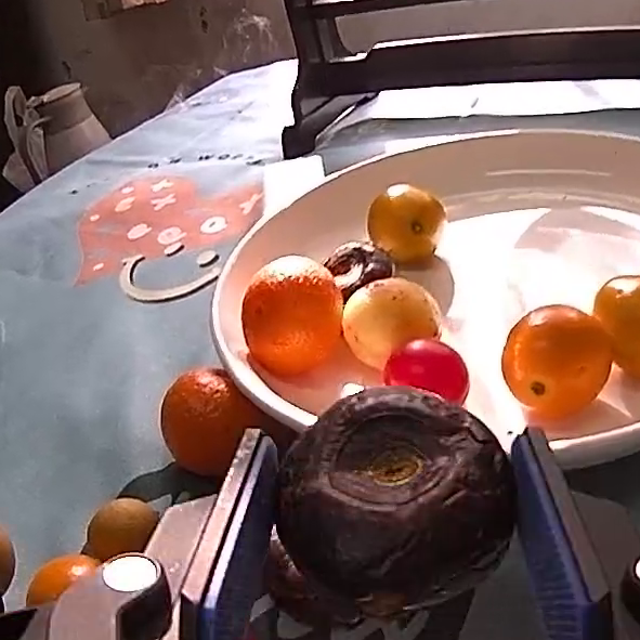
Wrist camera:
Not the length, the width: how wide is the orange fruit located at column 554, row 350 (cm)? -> Something like 3.6 centimeters.
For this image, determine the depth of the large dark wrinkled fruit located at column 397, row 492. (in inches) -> 4.2 inches from the camera.
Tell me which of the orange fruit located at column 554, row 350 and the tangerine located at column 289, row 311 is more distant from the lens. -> The tangerine is further.
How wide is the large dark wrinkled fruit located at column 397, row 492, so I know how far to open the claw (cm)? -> Somewhere near 4.2 centimeters.
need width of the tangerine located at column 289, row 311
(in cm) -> I'd put it at 3.9 centimeters.
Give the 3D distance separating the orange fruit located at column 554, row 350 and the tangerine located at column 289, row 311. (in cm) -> Best guess: 10.1 centimeters.
